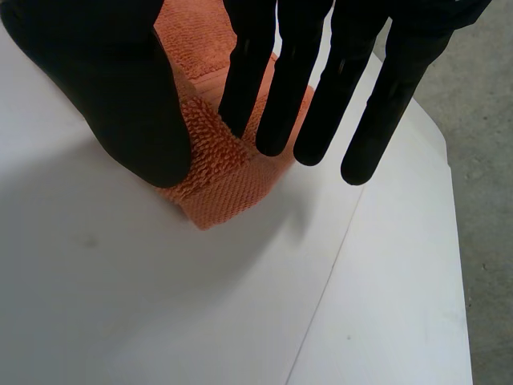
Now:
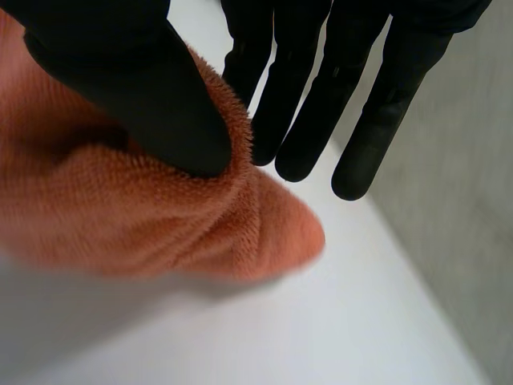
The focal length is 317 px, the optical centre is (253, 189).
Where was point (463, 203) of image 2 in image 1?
out of view
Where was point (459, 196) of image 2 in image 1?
out of view
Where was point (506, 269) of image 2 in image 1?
out of view
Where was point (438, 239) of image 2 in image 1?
out of view
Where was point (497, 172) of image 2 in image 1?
out of view
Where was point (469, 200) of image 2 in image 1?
out of view
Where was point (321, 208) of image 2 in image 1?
out of view
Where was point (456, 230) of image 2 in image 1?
out of view
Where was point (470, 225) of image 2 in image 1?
out of view
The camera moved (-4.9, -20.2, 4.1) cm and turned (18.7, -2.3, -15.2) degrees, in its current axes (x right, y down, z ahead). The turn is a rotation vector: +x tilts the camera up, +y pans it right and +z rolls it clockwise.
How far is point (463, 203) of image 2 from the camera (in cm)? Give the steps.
In image 1: out of view, so can't triangulate
Depth by eye ≈ 55.4 cm
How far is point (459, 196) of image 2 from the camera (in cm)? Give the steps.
In image 1: out of view, so can't triangulate
Depth by eye ≈ 55.6 cm
